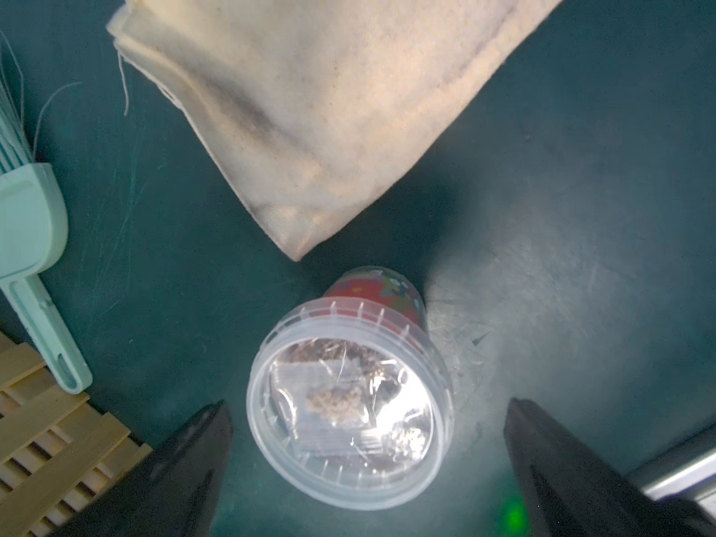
**To have my jaws aim straight at the beige cloth bag at [317, 94], which way in my camera view: up or down?**
Up.

**Tell me the distance from the camera to the lid at [351, 412].**
About 102 millimetres.

**Tell me which way, left or right, the TCP should go for the beige cloth bag at [317, 94].**
Left.

**How much reach is still needed along the approach axis to get level with the beige cloth bag at [317, 94]?**
About 78 millimetres.

**how far left or right do the fingers have to go to be in line with the lid at [351, 412]**
Left 5 millimetres.

